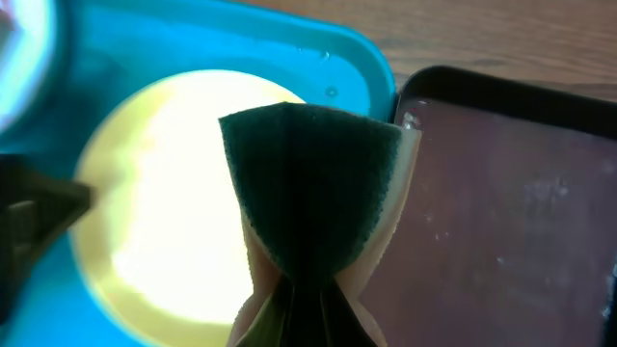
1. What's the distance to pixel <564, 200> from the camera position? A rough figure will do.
approximately 21 cm
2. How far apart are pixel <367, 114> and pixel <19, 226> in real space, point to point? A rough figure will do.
approximately 20 cm
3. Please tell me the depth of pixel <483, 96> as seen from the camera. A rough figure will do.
approximately 20 cm
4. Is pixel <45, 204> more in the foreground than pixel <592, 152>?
yes
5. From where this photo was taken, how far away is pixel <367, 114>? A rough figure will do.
approximately 22 cm
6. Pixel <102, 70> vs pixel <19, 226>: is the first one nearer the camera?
no
